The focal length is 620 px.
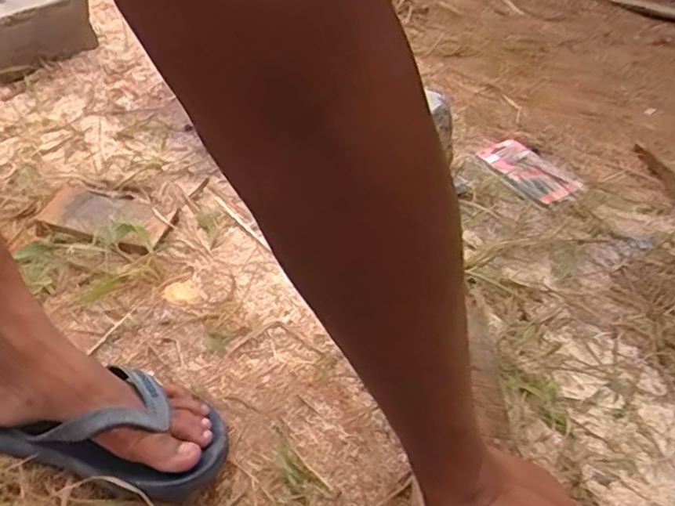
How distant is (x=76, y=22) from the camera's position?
99.7cm

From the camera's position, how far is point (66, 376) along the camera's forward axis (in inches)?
19.19

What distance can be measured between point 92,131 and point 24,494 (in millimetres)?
535

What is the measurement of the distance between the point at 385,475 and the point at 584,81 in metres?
0.79

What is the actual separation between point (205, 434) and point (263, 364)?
0.11 metres

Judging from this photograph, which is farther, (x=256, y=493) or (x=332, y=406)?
(x=332, y=406)

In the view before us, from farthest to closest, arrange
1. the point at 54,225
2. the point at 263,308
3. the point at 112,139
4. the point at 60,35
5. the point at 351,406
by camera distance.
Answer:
the point at 60,35
the point at 112,139
the point at 54,225
the point at 263,308
the point at 351,406

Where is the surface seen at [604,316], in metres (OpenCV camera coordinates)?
(0.280, 0.066, 0.649)

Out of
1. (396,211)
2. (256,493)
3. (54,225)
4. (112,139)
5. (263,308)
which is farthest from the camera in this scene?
(112,139)

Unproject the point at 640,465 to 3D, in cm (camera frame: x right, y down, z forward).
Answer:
(25.7, 18.1, 52.6)

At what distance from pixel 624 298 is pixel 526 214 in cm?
15.5

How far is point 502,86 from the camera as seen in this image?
100.9cm

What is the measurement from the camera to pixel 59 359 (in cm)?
49.1

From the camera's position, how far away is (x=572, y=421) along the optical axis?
0.54m

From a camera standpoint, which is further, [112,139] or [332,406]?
[112,139]

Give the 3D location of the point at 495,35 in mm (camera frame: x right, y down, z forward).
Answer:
(295, -405, 1155)

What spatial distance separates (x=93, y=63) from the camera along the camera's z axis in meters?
1.01

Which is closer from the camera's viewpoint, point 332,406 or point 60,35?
point 332,406

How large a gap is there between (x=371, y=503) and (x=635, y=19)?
1020mm

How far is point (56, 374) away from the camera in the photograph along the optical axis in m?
0.49

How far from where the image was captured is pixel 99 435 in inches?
18.93

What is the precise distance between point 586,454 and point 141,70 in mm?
858

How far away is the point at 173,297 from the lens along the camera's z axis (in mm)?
659
